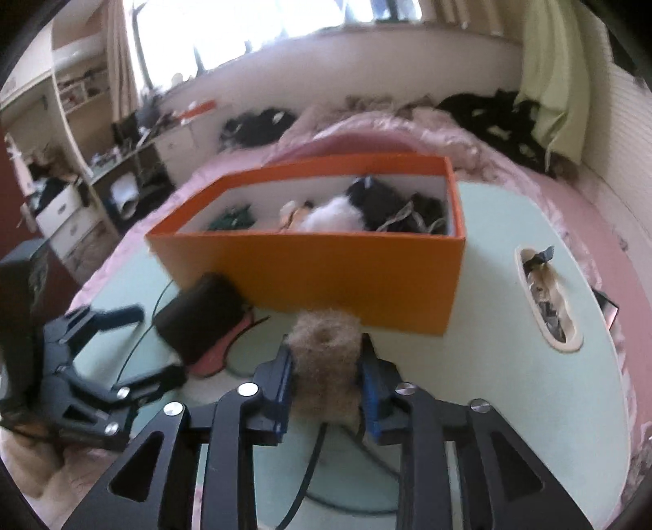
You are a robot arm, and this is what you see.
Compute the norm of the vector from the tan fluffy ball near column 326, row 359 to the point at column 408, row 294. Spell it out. Seventy millimetres.
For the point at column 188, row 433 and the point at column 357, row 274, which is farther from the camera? The point at column 357, row 274.
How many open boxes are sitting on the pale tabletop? There is one open box on the tabletop.
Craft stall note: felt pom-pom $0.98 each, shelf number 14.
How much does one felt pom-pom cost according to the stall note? One felt pom-pom costs $0.98.
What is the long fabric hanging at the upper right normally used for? It is a curtain, normally used to cover a window and block light.
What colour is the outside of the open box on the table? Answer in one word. Orange
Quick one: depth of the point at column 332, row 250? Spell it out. One hundred twenty-nine millimetres.
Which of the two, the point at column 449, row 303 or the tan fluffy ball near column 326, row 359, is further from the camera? The point at column 449, row 303.
